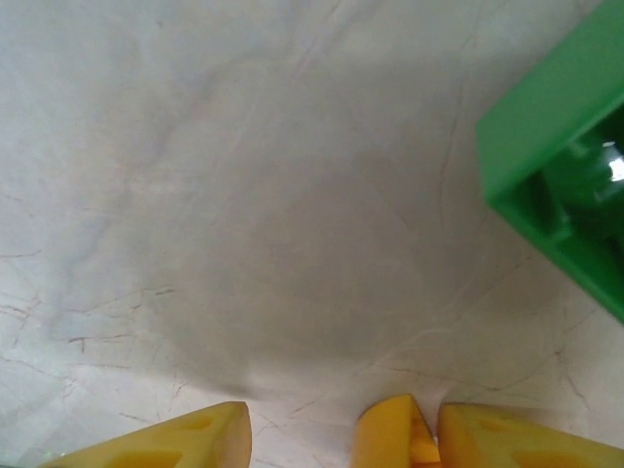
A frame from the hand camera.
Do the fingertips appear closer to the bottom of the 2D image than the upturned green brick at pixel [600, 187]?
yes
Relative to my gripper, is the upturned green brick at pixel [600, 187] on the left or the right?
right
